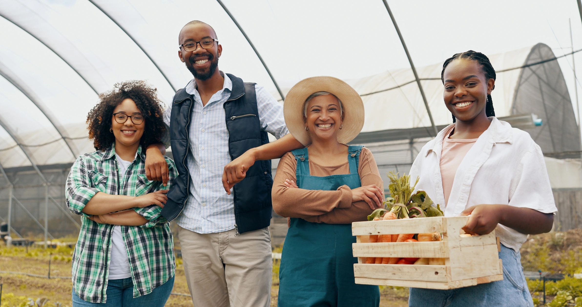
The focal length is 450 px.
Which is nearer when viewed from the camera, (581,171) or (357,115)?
(357,115)

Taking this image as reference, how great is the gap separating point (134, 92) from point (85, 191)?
657mm

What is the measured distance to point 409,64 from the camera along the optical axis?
5.79 meters

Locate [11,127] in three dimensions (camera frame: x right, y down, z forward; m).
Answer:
(-6.94, -0.64, 11.24)

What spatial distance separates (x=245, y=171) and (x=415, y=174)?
822 millimetres

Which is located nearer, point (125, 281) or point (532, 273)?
point (125, 281)

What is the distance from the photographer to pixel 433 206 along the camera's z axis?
1771 millimetres

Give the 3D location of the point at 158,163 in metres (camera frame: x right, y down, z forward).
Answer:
(-0.72, 0.06, 2.47)

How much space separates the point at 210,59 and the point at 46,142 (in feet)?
32.2

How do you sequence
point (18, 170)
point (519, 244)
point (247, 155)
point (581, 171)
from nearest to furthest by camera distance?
point (519, 244)
point (247, 155)
point (581, 171)
point (18, 170)

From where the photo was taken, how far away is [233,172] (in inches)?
87.7

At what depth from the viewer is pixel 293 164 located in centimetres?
224

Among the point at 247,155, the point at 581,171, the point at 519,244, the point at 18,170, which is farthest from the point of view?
the point at 18,170

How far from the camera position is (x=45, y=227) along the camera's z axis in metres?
10.9

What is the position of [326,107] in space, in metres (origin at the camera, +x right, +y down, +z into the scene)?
(0.18, -0.24, 2.31)

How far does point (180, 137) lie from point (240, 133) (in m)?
0.35

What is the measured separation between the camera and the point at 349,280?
2070mm

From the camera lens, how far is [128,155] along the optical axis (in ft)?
8.64

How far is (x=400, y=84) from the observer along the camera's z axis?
5895 mm

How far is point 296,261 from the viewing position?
2.13 metres

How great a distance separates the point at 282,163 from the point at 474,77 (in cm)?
96

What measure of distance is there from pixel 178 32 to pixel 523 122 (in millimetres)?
5327

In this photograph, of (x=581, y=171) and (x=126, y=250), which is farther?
(x=581, y=171)
